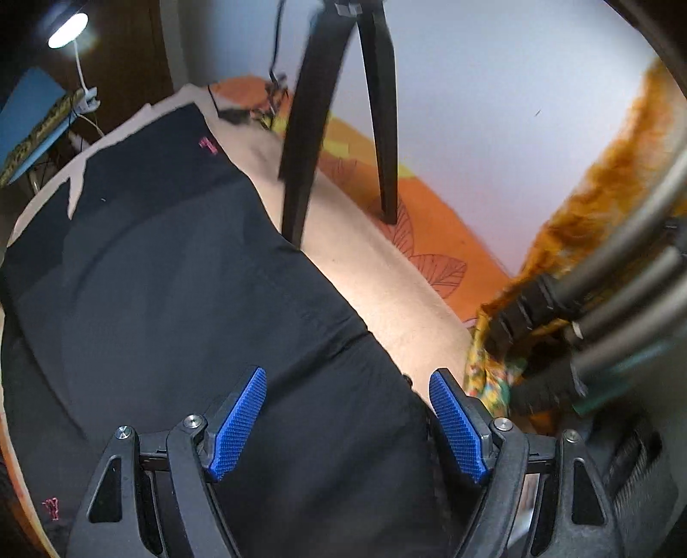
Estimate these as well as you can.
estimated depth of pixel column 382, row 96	0.116 m
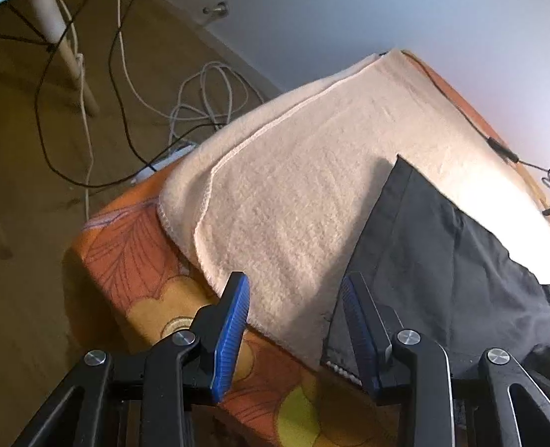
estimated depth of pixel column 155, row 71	0.668 m
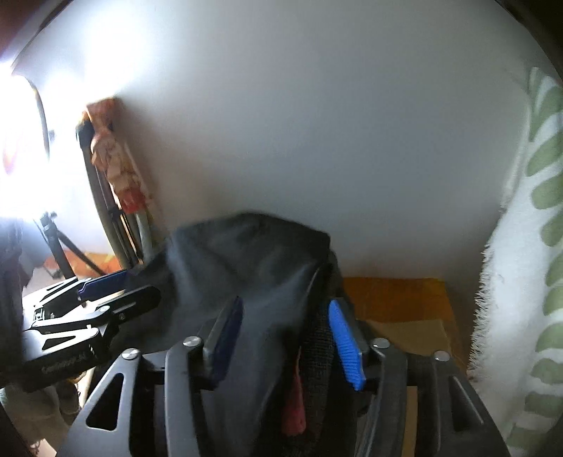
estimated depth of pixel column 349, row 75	0.147 m
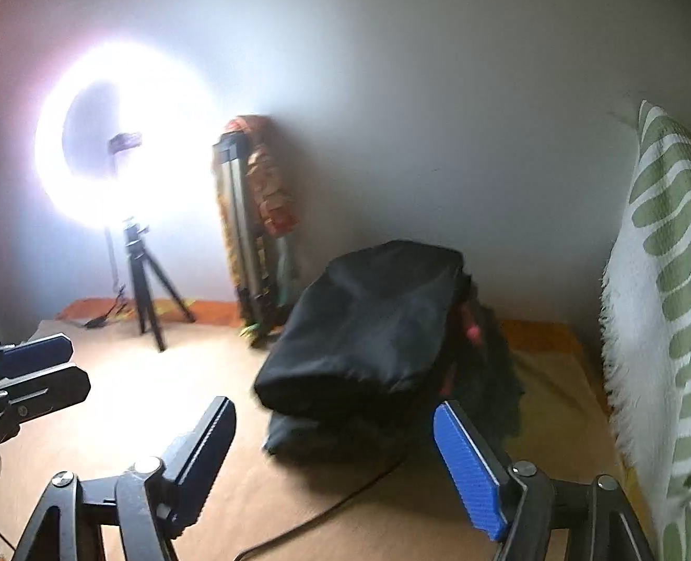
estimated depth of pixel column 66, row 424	0.305 m
